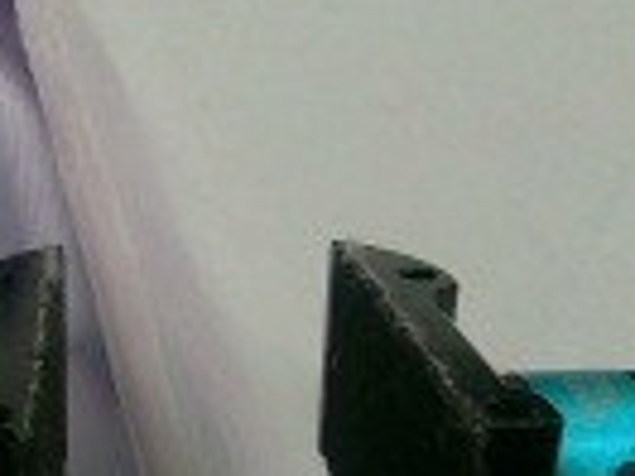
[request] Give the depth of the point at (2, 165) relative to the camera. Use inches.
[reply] Depth: 5.3 in.
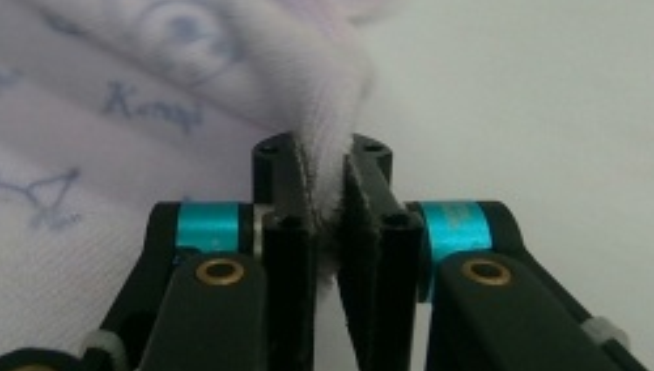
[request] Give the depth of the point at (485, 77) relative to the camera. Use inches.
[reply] Depth: 5.8 in.
